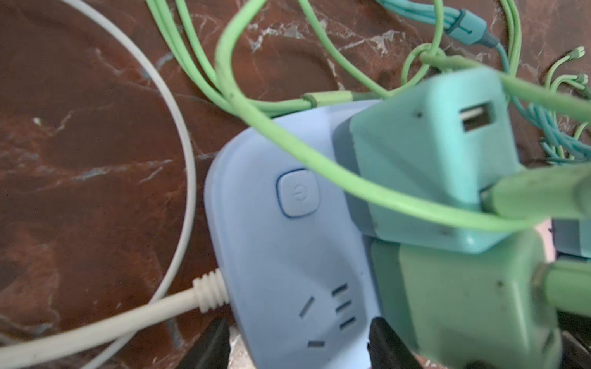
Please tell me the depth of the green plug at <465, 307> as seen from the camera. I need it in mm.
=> 72 mm
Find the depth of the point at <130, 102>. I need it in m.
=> 0.099 m
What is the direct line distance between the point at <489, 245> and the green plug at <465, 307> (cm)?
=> 1.9 cm
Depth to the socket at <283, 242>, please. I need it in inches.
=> 3.5 in
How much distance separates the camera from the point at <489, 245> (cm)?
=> 6.5 cm
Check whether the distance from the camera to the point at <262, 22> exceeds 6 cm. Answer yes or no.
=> Yes
